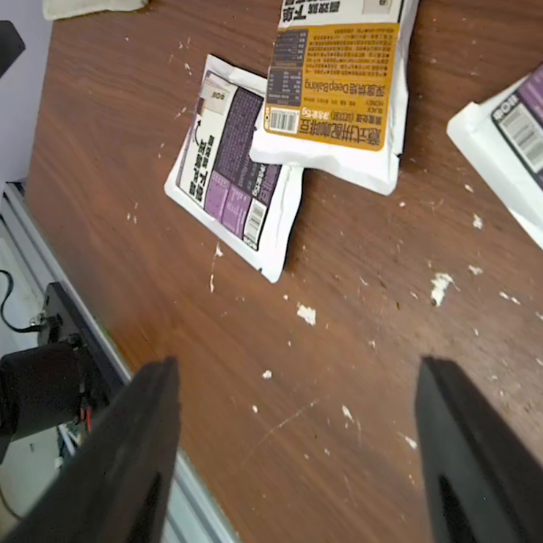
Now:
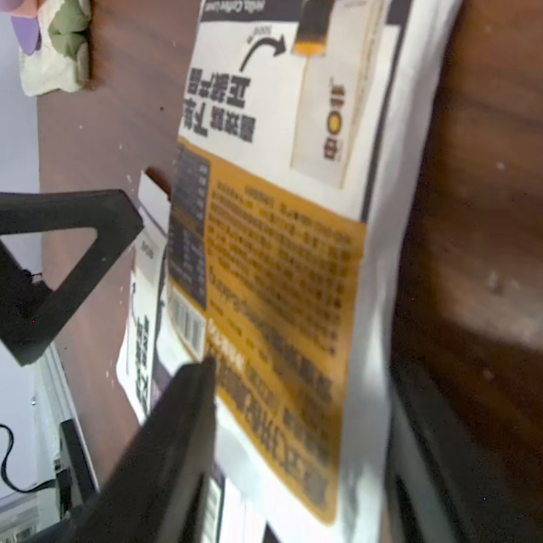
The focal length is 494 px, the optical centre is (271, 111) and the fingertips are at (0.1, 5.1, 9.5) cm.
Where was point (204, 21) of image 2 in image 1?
out of view
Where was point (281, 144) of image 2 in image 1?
[356, 6]
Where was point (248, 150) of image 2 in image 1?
[336, 15]
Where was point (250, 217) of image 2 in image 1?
[338, 42]
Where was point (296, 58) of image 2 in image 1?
out of view
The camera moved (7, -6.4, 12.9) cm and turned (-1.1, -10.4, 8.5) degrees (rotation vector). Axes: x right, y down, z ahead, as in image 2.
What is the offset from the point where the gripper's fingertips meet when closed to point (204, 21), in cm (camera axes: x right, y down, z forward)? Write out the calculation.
Match in image 1: out of view, so can't triangulate
Estimated depth: about 13.2 cm
Right of the camera: about -1.8 cm
Down from the camera: about -2.2 cm
From the fingertips = (right, down, depth) - fingertips = (-1.8, -2.2, 13.2) - (0.1, 5.1, 9.5) = (-1.9, -7.3, 3.7) cm
Would the fingertips close on that exact spot? no
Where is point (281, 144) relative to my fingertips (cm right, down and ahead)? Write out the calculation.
Match in image 1: (356, 6)
Lens distortion: small, but non-square pixels can throw off triangulation
Estimated depth: about 10.0 cm
Right of the camera = (x - centre x) * depth / focal length = (281 - 271) * 10.0 / 494 = 0.2 cm
Down from the camera = (y - centre y) * depth / focal length = (144 - 111) * 10.0 / 494 = 0.7 cm
From the fingertips = (right, down, depth) - fingertips = (0.2, 0.7, 10.0) - (0.1, 5.1, 9.5) = (0.1, -4.4, 0.5) cm
Would the fingertips close on that exact spot? no
